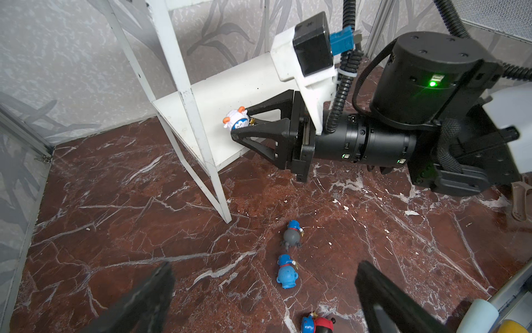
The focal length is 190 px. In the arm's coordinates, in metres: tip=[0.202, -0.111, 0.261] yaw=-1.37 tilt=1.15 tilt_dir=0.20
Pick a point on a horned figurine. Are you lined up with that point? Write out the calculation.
Horned figurine: pixel (236, 121)
Spot straight below the gripper: (263, 310)
Gap right in the image ≈ -0.032 m
Gap up in the image ≈ 0.167 m
Image right, in the arm's axes = (cos(yaw), sin(yaw)) = (cos(-1.37), sin(-1.37)) = (0.199, -0.980)
Image up, in the arm's axes = (-sin(yaw), cos(yaw)) = (0.980, 0.199)
Move = gap right * image right + gap up * image up = -0.032 * (0.199, -0.980) + 0.167 * (0.980, 0.199) = (0.157, 0.065) m
Goal = tip + move = (0.202, -0.111) + (0.157, 0.065) = (0.359, -0.046) m
Length of the move = sqrt(0.157^2 + 0.065^2) = 0.170 m
Lined up (within 0.02 m)? 0.170 >= 0.02, so no
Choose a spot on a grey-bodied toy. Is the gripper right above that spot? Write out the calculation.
Grey-bodied toy: pixel (291, 236)
Spot straight below the gripper: (263, 310)
Gap right in the image ≈ 0.052 m
Gap up in the image ≈ 0.100 m
Image right, in the arm's axes = (cos(yaw), sin(yaw)) = (cos(-1.37), sin(-1.37)) = (0.199, -0.980)
Image up, in the arm's axes = (-sin(yaw), cos(yaw)) = (0.980, 0.199)
Move = gap right * image right + gap up * image up = 0.052 * (0.199, -0.980) + 0.100 * (0.980, 0.199) = (0.108, -0.031) m
Goal = tip + move = (0.202, -0.111) + (0.108, -0.031) = (0.310, -0.142) m
Length of the move = sqrt(0.108^2 + (-0.031)^2) = 0.112 m
Lined up (within 0.02 m)? 0.112 >= 0.02, so no
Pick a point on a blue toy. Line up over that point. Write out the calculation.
Blue toy: pixel (286, 272)
Spot straight below the gripper: (263, 310)
Gap right in the image ≈ 0.038 m
Gap up in the image ≈ 0.045 m
Image right, in the arm's axes = (cos(yaw), sin(yaw)) = (cos(-1.37), sin(-1.37)) = (0.199, -0.980)
Image up, in the arm's axes = (-sin(yaw), cos(yaw)) = (0.980, 0.199)
Move = gap right * image right + gap up * image up = 0.038 * (0.199, -0.980) + 0.045 * (0.980, 0.199) = (0.052, -0.028) m
Goal = tip + move = (0.202, -0.111) + (0.052, -0.028) = (0.254, -0.139) m
Length of the move = sqrt(0.052^2 + (-0.028)^2) = 0.059 m
Already lined up (within 0.02 m)? 0.059 >= 0.02, so no
